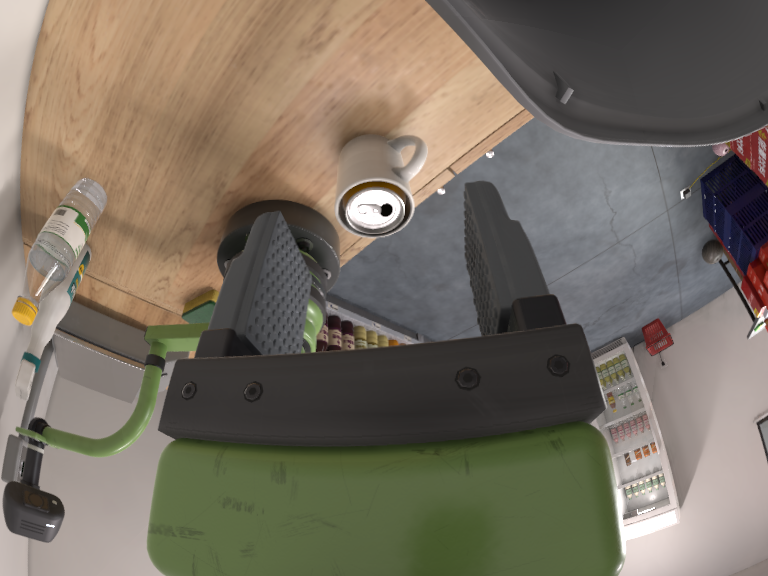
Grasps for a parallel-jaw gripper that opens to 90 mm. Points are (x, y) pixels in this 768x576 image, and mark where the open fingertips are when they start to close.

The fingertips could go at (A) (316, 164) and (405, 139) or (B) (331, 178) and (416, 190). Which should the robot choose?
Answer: B

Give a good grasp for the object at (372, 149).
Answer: [[329, 193], [414, 183]]

